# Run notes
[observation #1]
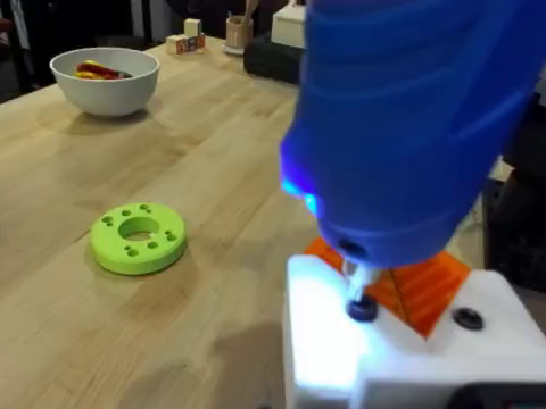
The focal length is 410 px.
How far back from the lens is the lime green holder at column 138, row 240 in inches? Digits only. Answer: 16.0
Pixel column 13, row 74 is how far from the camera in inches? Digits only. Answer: 118.3
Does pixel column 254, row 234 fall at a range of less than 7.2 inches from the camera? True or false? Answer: False
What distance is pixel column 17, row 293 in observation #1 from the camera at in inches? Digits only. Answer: 13.5
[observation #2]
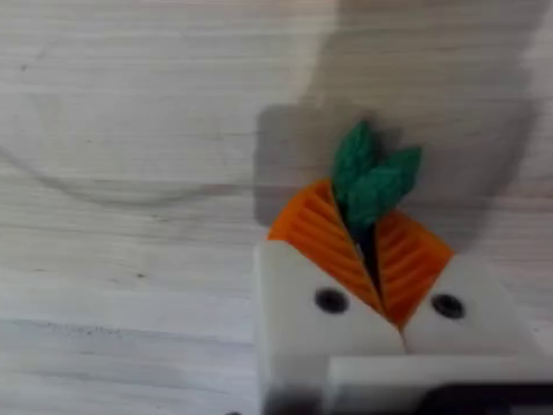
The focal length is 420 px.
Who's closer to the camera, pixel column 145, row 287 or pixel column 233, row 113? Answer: pixel column 233, row 113
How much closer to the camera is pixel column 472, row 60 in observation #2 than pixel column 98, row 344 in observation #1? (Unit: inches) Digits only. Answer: 5.8
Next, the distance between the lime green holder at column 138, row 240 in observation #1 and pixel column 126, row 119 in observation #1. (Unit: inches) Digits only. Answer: 11.3
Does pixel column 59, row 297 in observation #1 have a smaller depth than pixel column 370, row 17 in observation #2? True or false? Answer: False
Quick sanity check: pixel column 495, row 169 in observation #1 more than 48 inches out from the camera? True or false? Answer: False
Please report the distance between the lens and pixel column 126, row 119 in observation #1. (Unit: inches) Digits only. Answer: 24.6
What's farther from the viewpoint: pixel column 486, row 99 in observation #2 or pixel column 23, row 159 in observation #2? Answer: pixel column 23, row 159 in observation #2
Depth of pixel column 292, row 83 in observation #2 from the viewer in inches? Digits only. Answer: 6.8
